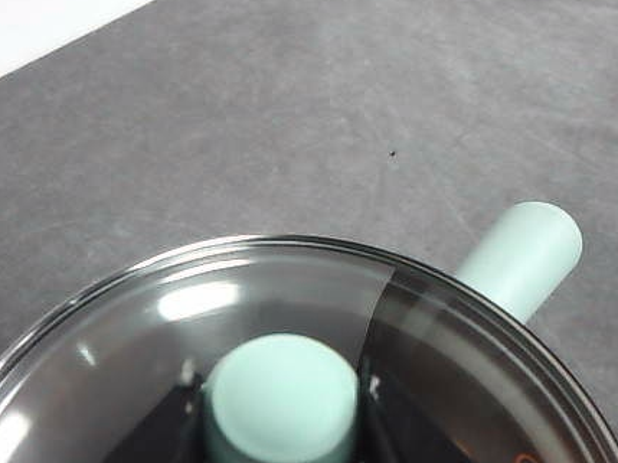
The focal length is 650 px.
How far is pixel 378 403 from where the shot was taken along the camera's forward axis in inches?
4.10

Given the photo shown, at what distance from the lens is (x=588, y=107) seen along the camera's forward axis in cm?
50.4

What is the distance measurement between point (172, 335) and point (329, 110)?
1.080 ft

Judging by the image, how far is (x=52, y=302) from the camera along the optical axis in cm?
35.4

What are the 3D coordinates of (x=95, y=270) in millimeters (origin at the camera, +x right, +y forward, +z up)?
(-123, 372, -22)

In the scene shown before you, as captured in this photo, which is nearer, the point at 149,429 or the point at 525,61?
the point at 149,429

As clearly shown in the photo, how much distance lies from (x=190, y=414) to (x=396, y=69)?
467 mm

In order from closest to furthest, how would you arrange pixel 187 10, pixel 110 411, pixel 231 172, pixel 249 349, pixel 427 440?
pixel 427 440
pixel 249 349
pixel 110 411
pixel 231 172
pixel 187 10

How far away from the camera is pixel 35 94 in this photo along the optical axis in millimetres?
489

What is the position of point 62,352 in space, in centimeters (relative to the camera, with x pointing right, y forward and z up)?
(-6.7, 17.5, -3.3)

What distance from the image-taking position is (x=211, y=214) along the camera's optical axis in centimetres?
40.9

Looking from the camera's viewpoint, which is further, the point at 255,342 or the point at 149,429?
the point at 255,342

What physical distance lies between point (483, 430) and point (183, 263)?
9.5 centimetres

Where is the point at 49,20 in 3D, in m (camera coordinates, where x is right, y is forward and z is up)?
(-0.209, 0.522, 0.170)

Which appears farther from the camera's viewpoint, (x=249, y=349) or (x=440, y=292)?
(x=440, y=292)

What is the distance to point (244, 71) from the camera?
0.522m

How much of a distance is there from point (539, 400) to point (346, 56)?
0.416 metres

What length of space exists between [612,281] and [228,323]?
0.275 m

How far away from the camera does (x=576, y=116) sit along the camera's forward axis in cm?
49.6

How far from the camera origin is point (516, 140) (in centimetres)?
47.3

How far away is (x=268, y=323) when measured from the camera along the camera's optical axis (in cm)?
19.3

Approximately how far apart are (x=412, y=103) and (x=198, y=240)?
0.209m

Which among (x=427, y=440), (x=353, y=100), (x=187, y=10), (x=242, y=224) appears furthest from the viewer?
(x=187, y=10)
